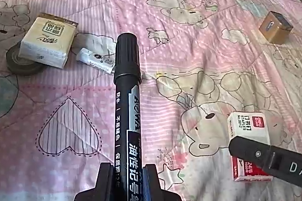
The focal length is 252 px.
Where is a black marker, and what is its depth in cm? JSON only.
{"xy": [126, 115], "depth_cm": 13.1}
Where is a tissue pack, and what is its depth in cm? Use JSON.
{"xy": [48, 40], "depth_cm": 26.6}
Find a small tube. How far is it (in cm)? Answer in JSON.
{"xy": [94, 60], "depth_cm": 29.5}
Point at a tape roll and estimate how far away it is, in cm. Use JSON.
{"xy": [23, 63], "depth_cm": 26.9}
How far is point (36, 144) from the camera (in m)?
0.229
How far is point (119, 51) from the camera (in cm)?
15.2
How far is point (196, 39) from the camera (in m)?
0.382
